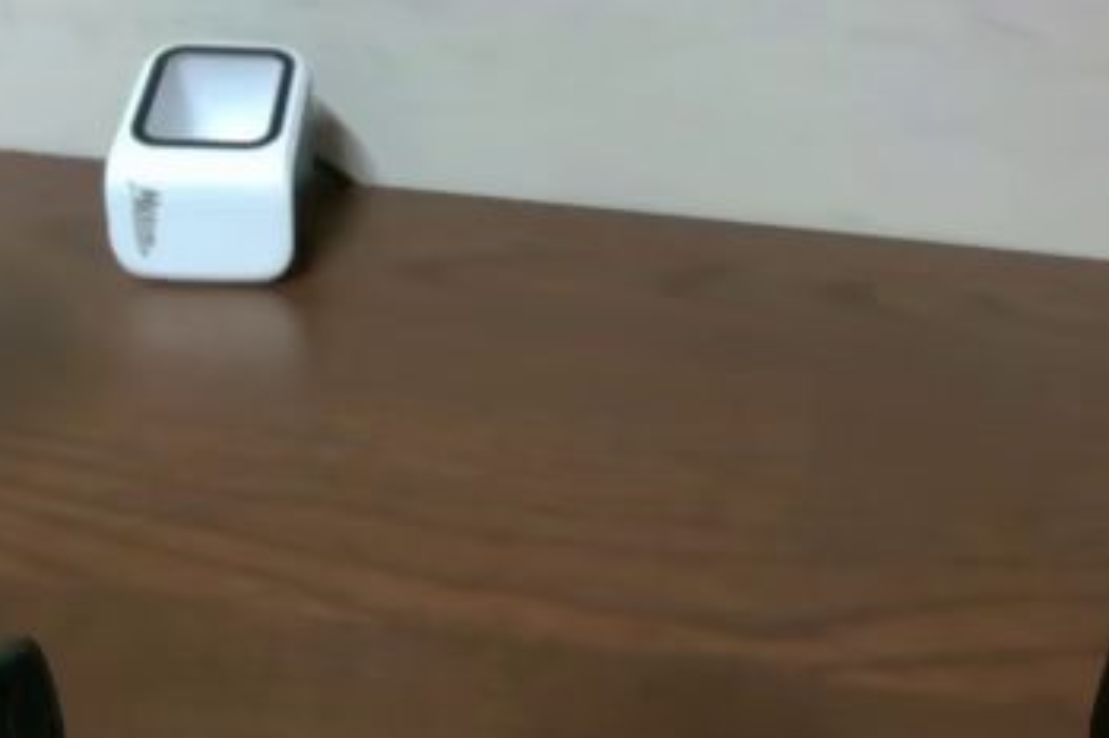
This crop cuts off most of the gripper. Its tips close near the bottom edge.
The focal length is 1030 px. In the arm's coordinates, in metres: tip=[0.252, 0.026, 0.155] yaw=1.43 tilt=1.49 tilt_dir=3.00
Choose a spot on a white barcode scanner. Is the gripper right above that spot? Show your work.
White barcode scanner: at (217, 169)
Spot straight below the gripper: below the image
Gap right in the image ≈ -0.159 m
Gap up in the image ≈ 0.388 m
Image right, in the arm's axes = (cos(yaw), sin(yaw)) = (cos(1.43), sin(1.43)) = (0.140, 0.990)
Image up, in the arm's axes = (-sin(yaw), cos(yaw)) = (-0.990, 0.140)
Move = gap right * image right + gap up * image up = -0.159 * (0.140, 0.990) + 0.388 * (-0.990, 0.140) = (-0.406, -0.103) m
Target = tip + move = (0.252, 0.026) + (-0.406, -0.103) = (-0.154, -0.077) m
Length of the move = sqrt((-0.406)^2 + (-0.103)^2) = 0.419 m
Lined up (within 0.02 m)? 0.419 >= 0.02, so no
